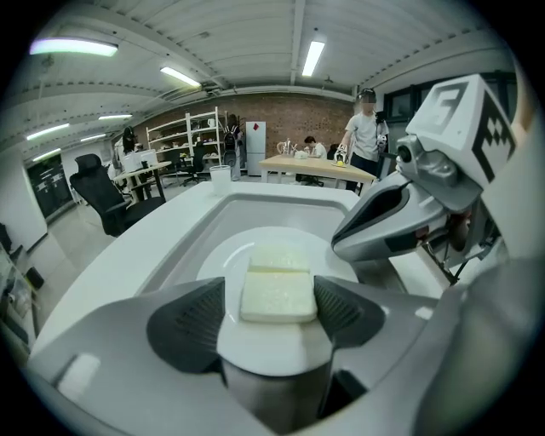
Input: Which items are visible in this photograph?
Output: Visible items include robotic grippers, two pale blocks, a white plate, a grey tray, a white cup, tables, office chairs, shelves and people.
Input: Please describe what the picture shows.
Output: The picture shows a wide-angle view of a gripper positioned around pale blocks over a white plate, with another gripper at the right and a workspace with people, tables and shelves in the background.
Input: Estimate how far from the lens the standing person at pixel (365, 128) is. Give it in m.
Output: About 1.04 meters.
